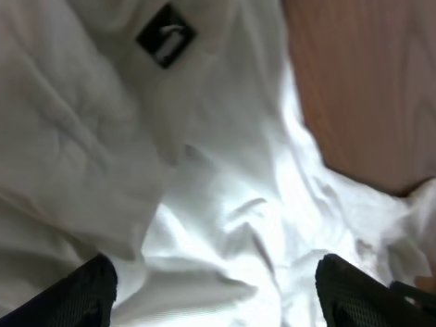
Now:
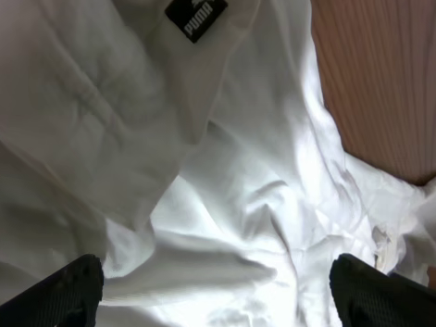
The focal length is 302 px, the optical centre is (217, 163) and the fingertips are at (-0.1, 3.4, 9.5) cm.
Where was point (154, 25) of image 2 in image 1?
[125, 52]
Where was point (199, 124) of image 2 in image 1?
[176, 146]
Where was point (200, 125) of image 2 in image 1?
[177, 147]
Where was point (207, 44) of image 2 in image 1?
[178, 69]
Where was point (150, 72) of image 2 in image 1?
[125, 97]
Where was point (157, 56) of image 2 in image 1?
[130, 81]
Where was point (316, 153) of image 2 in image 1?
[295, 170]
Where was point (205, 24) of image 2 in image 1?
[175, 51]
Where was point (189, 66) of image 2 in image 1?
[161, 90]
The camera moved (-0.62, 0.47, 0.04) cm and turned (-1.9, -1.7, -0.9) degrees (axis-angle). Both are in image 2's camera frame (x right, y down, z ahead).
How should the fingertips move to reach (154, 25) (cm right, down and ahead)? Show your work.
Same point in image 1: (125, 52)
Lens distortion: small
Corrected for the turn = (125, 52) rotated by (1.9, 1.7, 0.9) degrees = (135, 40)
Shift in x = 135 − 154 = -19 px
Pixels from centre = 135 − 217 = -82 px
Depth = (focal length × move right − pixels from centre × move ahead) ÷ shift = (302 × (-0.62) − (-82) × 0.04) ÷ (-19) = (-187.24 − (-3.28)) ÷ (-19) = -183.96 ÷ (-19) = 9.7 cm
Right of the camera = (x − centre x) × depth ÷ focal length = (154 − 217) × 9.7 ÷ 302 = -2.0 cm
Down from the camera = (y − centre y) × depth ÷ focal length = (25 − 163) × 9.7 ÷ 302 = -4.4 cm
From the fingertips = (right, down, depth) − fingertips = (-2.0, -4.4, 9.7) − (-0.1, 3.4, 9.5) = (-1.9, -7.8, 0.2) cm
Between the fingers? no
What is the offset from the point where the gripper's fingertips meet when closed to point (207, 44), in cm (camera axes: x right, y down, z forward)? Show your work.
Same point in image 1: (178, 69)
Lens distortion: small
Corrected for the turn = (178, 69) rotated by (1.9, 1.7, 0.9) degrees = (188, 58)
Shift in x = 188 − 207 = -19 px
Pixels from centre = 188 − 217 = -29 px
Depth = (focal length × move right − pixels from centre × move ahead) ÷ shift = (302 × (-0.62) − (-29) × 0.04) ÷ (-19) = (-187.24 − (-1.16)) ÷ (-19) = -186.08 ÷ (-19) = 9.8 cm
Right of the camera = (x − centre x) × depth ÷ focal length = (207 − 217) × 9.8 ÷ 302 = -0.3 cm
Down from the camera = (y − centre y) × depth ÷ focal length = (44 − 163) × 9.8 ÷ 302 = -3.9 cm
From the fingertips = (right, down, depth) − fingertips = (-0.3, -3.9, 9.8) − (-0.1, 3.4, 9.5) = (-0.2, -7.3, 0.3) cm
Between the fingers? no
